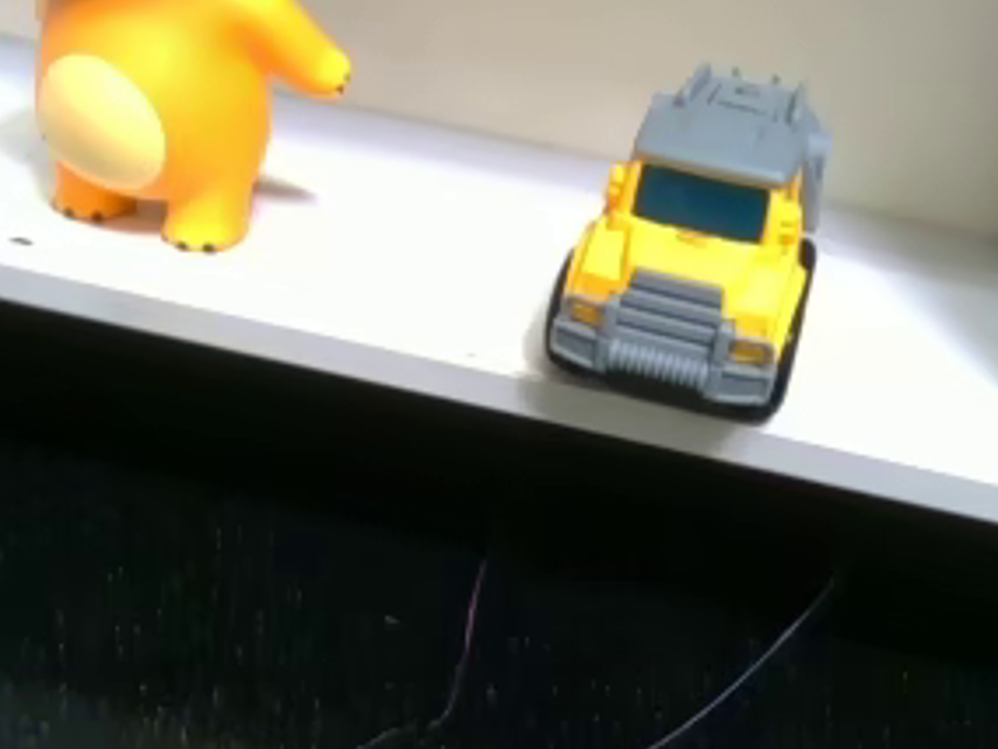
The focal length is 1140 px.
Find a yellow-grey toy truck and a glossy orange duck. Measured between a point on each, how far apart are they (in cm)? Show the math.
Yellow-grey toy truck: pixel (695, 239), depth ≈ 26.9 cm
Glossy orange duck: pixel (152, 54), depth ≈ 30.3 cm
Gap in the image plane ≈ 15.2 cm
Depth gap = 30.3 - 26.9 = 3.4 cm
Straight-line distance = √(gap in the image plane² + depth gap²) = √(15.2² + 3.4²) = 15.6 cm
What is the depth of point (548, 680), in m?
0.350
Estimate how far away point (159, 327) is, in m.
0.310
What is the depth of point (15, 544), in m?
0.367
